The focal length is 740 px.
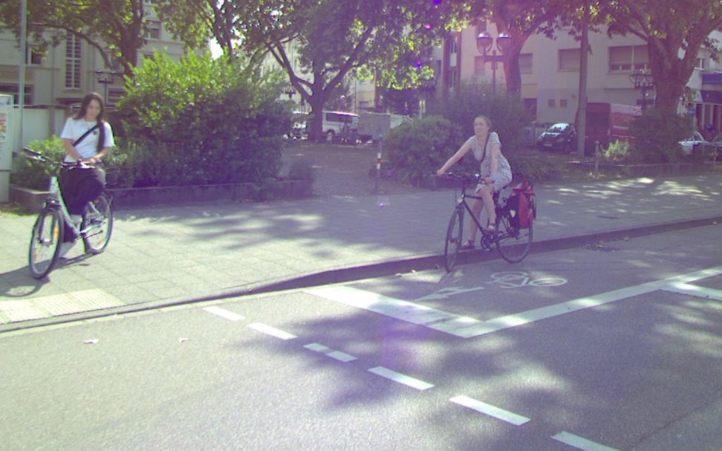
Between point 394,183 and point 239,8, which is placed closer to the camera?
point 394,183

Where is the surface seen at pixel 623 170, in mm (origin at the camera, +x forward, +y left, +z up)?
(21081, -7626, 1532)

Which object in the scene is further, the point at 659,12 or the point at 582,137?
the point at 582,137

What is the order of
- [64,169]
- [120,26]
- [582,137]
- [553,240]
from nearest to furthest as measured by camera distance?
[64,169] < [553,240] < [582,137] < [120,26]

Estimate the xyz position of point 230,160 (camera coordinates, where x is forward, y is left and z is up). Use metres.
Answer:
(12.56, 2.21, 1.08)

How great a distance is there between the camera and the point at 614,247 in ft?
33.9

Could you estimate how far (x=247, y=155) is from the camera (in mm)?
12858

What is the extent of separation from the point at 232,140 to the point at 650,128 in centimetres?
1638

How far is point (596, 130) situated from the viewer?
33.7 metres

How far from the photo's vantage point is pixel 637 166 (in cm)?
2116

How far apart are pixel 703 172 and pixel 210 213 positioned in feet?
58.4

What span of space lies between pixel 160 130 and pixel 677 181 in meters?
14.2

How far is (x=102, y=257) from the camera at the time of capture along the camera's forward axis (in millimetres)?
7938

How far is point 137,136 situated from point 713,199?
1207 centimetres

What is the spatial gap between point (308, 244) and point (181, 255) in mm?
1500

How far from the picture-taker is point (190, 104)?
473 inches

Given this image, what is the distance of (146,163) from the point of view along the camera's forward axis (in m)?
11.7

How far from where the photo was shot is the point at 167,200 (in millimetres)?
11683

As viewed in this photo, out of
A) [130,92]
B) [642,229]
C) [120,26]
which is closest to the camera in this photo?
[642,229]

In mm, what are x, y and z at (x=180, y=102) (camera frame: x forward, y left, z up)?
(12044, 2947, 1944)

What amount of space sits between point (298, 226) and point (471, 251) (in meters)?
2.53

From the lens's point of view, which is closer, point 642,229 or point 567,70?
point 642,229

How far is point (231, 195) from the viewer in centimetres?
1243
